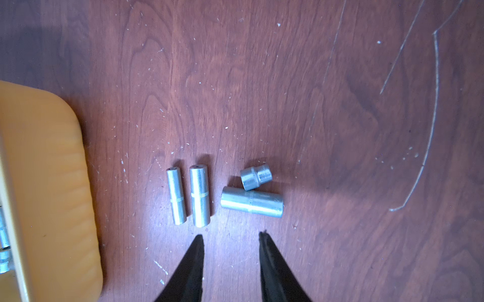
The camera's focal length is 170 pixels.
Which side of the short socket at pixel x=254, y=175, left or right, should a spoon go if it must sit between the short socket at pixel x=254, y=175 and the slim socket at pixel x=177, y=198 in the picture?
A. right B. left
B
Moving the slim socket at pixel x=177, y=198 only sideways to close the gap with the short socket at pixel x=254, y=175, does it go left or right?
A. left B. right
B
